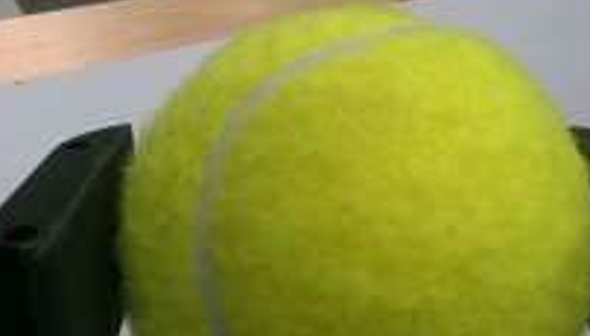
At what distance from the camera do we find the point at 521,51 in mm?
494

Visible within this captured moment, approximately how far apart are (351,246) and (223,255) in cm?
1.3

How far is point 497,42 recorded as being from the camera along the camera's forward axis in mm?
498

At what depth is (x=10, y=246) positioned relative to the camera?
0.234ft

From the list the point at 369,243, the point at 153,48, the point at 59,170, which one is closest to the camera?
the point at 369,243

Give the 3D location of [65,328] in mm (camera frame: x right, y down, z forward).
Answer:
(-28, 20, 76)

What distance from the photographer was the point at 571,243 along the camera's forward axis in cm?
6.5

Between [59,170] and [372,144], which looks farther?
[59,170]

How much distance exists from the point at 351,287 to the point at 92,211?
0.145 ft

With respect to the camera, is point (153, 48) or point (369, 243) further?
point (153, 48)

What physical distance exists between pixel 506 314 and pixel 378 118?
0.073 feet

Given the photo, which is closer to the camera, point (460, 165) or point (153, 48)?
point (460, 165)

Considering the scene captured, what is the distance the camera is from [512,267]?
5.9cm

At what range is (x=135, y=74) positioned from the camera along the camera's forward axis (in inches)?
15.90

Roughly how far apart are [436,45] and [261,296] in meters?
0.032

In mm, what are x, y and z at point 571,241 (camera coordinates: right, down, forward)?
(29, 8, 65)

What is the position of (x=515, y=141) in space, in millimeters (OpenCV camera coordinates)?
(22, -3, 63)

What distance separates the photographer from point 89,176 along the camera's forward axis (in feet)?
0.286

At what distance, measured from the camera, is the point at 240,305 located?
0.060m

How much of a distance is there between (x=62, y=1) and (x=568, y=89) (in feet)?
5.023

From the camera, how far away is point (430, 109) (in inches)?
2.41

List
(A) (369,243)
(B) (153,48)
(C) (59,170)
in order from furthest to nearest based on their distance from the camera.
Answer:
(B) (153,48)
(C) (59,170)
(A) (369,243)

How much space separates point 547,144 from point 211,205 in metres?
0.035
